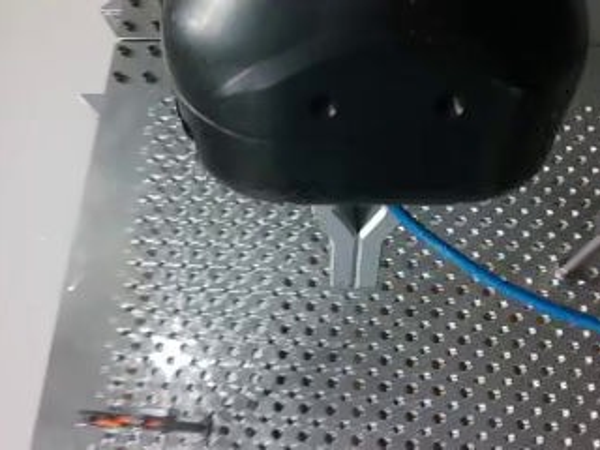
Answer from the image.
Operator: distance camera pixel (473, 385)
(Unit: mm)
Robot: Estimated at 423 mm.
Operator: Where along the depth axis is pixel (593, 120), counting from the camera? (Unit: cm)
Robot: Roughly 49.5 cm.
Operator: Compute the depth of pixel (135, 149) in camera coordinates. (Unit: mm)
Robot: Maybe 532 mm.
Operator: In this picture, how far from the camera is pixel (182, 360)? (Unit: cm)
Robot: I'd estimate 45.0 cm.
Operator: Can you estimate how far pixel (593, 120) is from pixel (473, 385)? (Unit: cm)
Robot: Best guess: 25.5 cm.
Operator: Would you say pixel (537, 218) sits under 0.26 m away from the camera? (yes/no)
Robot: No
